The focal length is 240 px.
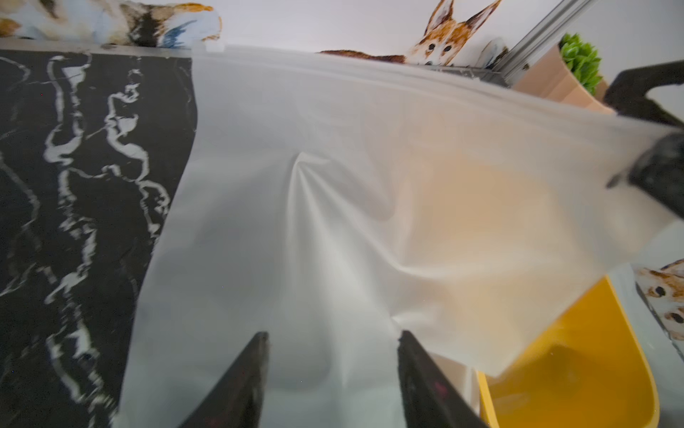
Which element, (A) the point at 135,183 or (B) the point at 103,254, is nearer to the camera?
(B) the point at 103,254

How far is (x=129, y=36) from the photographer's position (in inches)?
9.68

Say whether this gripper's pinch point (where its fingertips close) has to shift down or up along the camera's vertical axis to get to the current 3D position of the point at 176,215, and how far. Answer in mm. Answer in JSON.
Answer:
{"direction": "up", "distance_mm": 44}

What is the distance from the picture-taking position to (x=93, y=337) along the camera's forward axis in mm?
158

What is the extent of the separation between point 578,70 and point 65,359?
637 mm

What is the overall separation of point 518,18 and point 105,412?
0.75m

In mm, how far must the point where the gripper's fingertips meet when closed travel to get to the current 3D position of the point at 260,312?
117

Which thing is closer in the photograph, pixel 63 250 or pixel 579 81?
pixel 63 250

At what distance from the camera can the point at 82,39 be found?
23.3cm

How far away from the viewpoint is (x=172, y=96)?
238 millimetres

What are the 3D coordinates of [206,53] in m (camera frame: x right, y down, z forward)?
(-0.147, -0.165, 0.273)

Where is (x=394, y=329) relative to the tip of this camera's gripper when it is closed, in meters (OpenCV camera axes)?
(0.054, 0.050, 0.118)

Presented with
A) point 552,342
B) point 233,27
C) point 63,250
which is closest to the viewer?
point 63,250

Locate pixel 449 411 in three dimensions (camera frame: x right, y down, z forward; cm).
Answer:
(3.0, 4.9, 6.2)

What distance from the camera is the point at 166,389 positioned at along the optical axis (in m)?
0.16

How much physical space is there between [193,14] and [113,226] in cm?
21.5

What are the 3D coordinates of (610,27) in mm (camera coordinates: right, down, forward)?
(506, -309, 437)

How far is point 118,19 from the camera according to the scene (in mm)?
231

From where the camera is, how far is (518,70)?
0.55 m

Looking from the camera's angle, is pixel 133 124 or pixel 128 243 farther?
pixel 133 124

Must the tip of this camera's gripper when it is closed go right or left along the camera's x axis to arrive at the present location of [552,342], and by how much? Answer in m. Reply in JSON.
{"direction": "right", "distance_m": 0.275}

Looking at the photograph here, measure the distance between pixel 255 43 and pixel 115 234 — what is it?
0.25m

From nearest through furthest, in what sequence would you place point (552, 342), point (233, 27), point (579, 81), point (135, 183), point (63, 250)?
1. point (63, 250)
2. point (135, 183)
3. point (233, 27)
4. point (552, 342)
5. point (579, 81)

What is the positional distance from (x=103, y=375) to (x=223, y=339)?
2.78 inches

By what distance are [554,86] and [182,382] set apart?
22.32 inches

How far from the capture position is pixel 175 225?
7.77 inches

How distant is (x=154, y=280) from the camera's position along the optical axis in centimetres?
18.0
